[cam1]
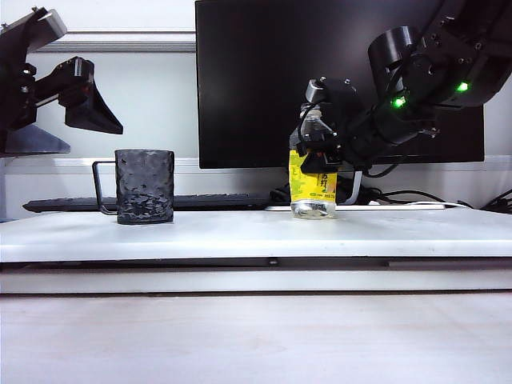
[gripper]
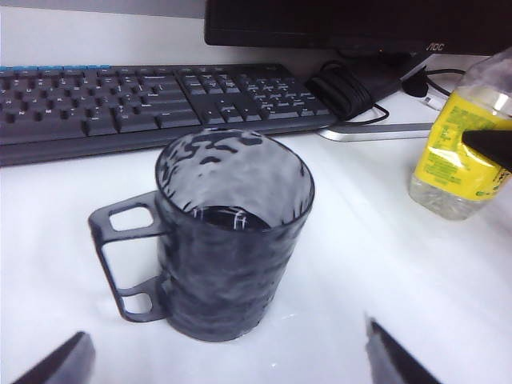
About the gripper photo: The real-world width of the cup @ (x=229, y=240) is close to 0.080 m.
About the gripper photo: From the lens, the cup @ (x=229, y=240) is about 0.148 m away.
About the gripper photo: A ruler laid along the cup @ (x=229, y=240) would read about 0.118 m.
